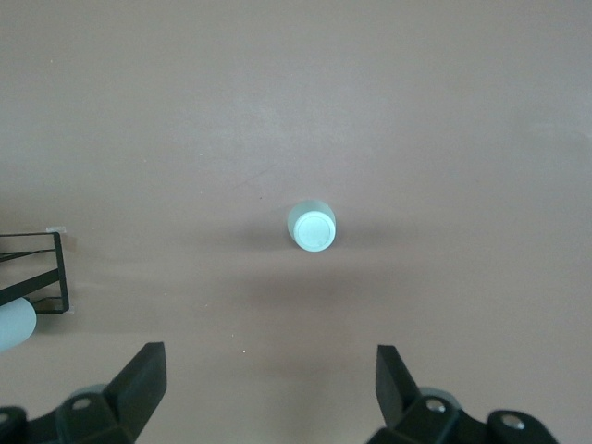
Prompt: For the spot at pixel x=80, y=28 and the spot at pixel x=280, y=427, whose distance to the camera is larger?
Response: The spot at pixel x=280, y=427.

